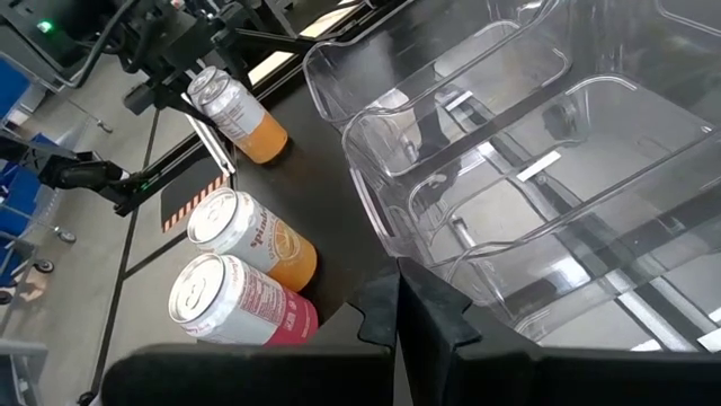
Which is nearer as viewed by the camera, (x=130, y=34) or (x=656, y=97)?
(x=656, y=97)

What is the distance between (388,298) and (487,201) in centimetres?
28.5

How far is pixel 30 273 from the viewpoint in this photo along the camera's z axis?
10.863ft

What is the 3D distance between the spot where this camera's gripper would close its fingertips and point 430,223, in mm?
253

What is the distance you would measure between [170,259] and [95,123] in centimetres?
368.8

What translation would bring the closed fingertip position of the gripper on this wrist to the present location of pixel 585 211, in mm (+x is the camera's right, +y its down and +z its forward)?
(125, -15, 110)

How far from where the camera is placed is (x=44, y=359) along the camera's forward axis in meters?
2.37

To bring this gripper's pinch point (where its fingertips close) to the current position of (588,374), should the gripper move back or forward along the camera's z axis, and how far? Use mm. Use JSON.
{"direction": "back", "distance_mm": 74}

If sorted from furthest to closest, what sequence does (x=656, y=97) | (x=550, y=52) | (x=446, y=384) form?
1. (x=550, y=52)
2. (x=656, y=97)
3. (x=446, y=384)

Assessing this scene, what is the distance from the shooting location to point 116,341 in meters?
2.07

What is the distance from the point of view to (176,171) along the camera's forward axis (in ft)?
2.33

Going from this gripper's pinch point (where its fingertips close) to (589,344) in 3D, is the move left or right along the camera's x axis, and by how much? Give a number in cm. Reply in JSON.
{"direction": "right", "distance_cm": 14.1}

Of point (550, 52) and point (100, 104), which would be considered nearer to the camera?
point (550, 52)

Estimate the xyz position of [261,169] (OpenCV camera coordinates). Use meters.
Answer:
(-0.154, -0.055, 0.566)

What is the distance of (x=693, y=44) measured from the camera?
1.039 feet

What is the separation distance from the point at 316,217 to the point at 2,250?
431.7 centimetres

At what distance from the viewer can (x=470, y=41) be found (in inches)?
18.89

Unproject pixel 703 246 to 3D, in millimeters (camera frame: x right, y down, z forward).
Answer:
(224, 27, 237)

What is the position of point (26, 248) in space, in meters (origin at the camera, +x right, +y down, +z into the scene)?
(-3.193, 0.415, 3.447)

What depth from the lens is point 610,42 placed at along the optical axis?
1.193 ft

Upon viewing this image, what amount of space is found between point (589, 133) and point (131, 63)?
0.48 m

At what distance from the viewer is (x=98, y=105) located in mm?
4989

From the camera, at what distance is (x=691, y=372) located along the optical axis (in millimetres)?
35

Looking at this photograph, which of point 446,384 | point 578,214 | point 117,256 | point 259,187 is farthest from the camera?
point 117,256

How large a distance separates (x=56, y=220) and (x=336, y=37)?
14.762ft

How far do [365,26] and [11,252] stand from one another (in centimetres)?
431.2

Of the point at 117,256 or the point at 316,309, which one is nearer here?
the point at 316,309
